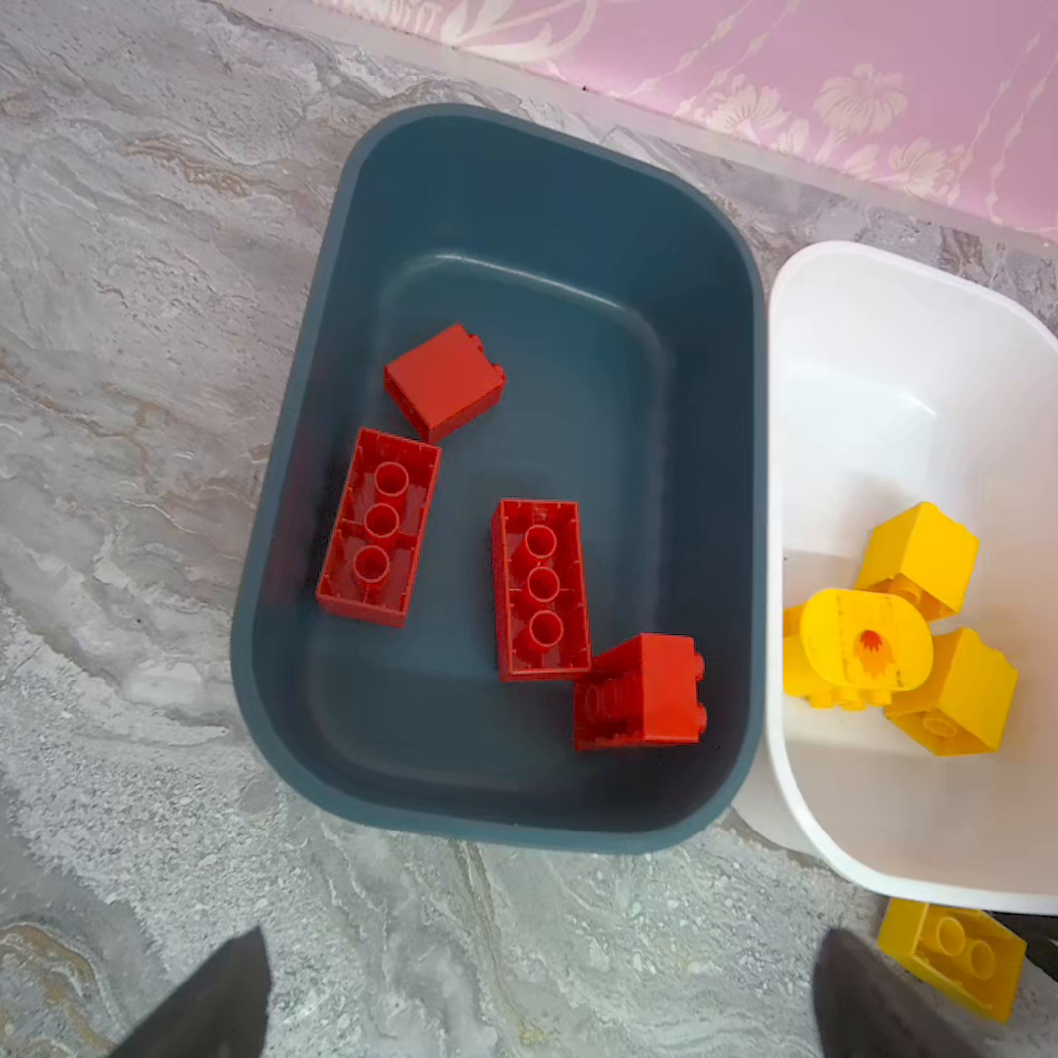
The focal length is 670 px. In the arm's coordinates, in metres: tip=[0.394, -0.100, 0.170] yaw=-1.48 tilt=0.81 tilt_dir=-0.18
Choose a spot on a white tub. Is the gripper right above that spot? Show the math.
White tub: at (930, 399)
Going straight down, the gripper lands at: (416, 877)
Error right in the image ≈ 0.252 m
Error up in the image ≈ 0.210 m
Image right, in the arm's axes = (cos(yaw), sin(yaw)) = (cos(-1.48), sin(-1.48)) = (0.091, -0.996)
Image up, in the arm's axes = (-sin(yaw), cos(yaw)) = (0.996, 0.091)
Move = error right · image right + error up · image up = 0.252 · (0.091, -0.996) + 0.210 · (0.996, 0.091) = (0.232, -0.232) m
New position = tip + move = (0.394, -0.100) + (0.232, -0.232) = (0.626, -0.332) m
Distance to move = √(0.232² + (-0.232)²) = 0.328 m
Lined up (within 0.02 m)? 0.328 ≥ 0.02, so no
